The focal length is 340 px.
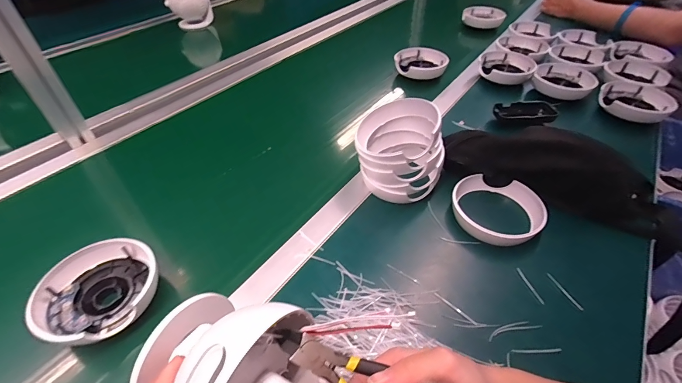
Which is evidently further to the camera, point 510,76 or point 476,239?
point 510,76

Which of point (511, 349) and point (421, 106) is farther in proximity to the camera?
point (421, 106)

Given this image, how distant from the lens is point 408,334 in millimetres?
348

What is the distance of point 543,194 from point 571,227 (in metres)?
0.055

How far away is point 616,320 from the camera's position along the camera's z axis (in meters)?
0.366

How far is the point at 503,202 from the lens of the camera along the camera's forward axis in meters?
0.503

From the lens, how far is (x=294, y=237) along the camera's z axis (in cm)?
44.9

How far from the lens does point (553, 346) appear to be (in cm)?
34.4

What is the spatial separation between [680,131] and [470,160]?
38.81 inches

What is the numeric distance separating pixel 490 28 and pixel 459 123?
579 mm

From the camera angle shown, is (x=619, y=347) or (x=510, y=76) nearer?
(x=619, y=347)

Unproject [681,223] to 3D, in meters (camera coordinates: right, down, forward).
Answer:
(0.746, 0.071, 0.737)

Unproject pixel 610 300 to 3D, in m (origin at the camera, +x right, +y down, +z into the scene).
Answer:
(0.309, 0.126, 0.386)

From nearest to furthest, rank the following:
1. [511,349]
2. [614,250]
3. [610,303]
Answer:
[511,349] → [610,303] → [614,250]

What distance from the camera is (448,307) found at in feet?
1.229

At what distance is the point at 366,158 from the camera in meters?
0.457

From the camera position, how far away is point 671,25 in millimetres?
1061

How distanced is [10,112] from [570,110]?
130.0cm

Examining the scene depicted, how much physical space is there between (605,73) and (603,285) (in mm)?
562

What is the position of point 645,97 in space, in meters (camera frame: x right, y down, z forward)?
(0.620, -0.192, 0.684)

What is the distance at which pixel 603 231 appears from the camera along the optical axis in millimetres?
459

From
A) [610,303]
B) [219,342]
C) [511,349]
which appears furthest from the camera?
[610,303]

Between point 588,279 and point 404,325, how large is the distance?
239mm
